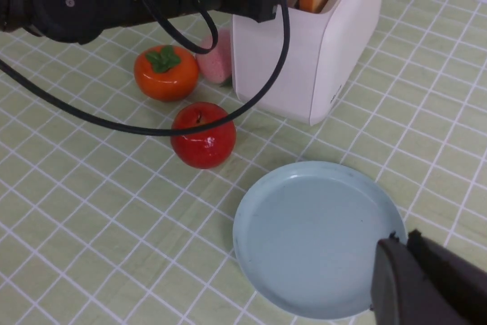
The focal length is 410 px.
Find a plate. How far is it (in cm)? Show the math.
Pixel: (316, 215)
Edge pixels: (276, 306), (352, 169)
Size in pixels = √((352 − 276)² + (306 − 169)²) = 157 px
True size ≈ 18.5 cm
Distance from the camera = focal length × true size / size in pixels = 410 × 18.5 / 157 = 48.3 cm
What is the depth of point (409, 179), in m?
0.50
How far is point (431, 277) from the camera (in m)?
0.09
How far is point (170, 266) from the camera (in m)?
0.46
